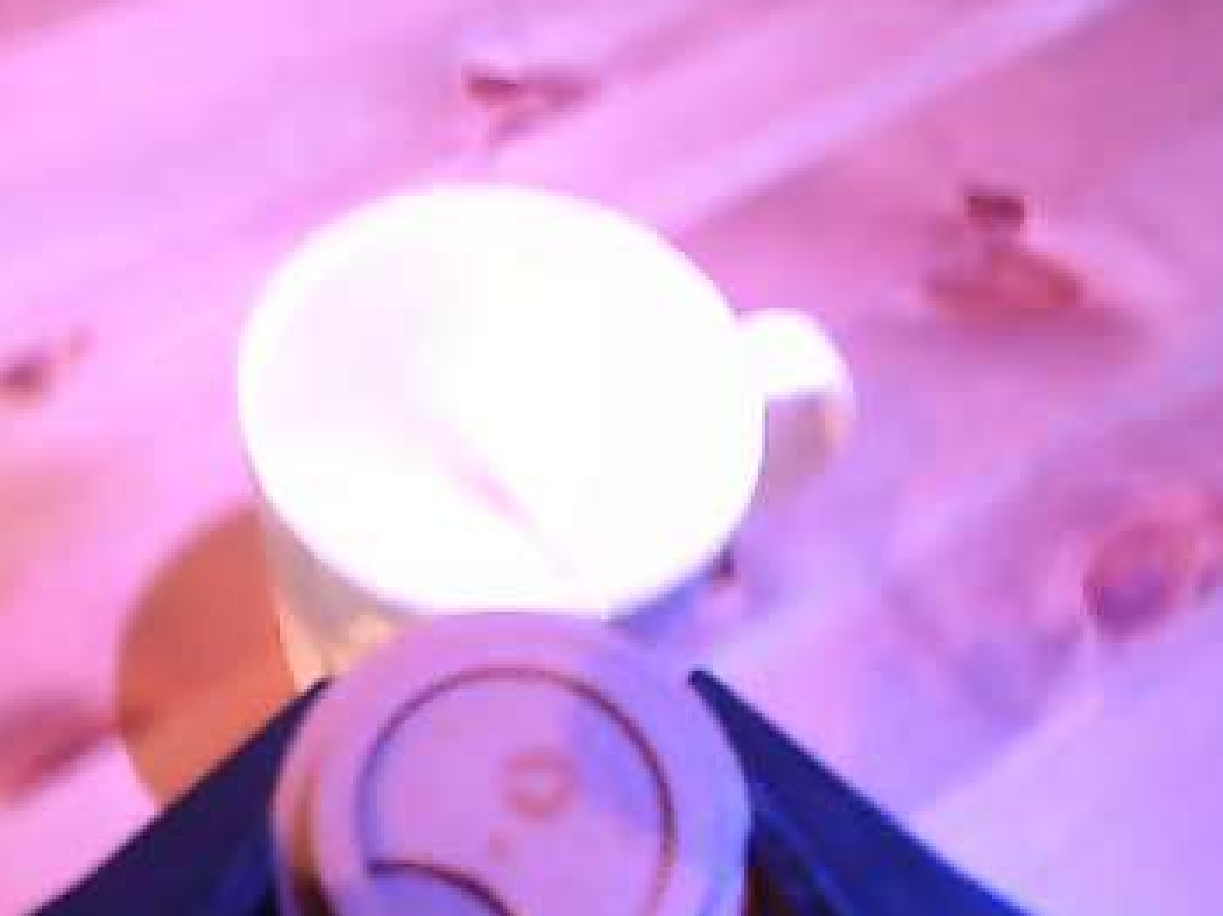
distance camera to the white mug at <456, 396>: 304 mm
